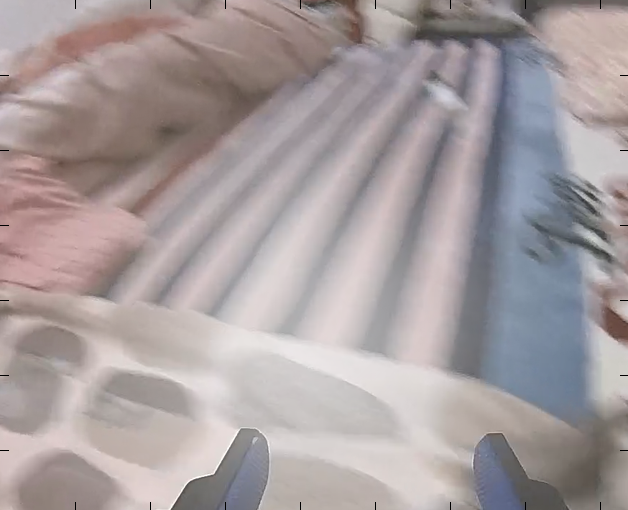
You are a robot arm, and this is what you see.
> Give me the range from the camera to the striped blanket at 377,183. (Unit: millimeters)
467 mm
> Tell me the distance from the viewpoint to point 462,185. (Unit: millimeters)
429 mm
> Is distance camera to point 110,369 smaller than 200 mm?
No
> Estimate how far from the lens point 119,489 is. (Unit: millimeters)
219 mm
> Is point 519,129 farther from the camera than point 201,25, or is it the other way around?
Point 201,25
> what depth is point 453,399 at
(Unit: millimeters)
232 mm
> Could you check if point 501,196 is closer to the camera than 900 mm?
Yes
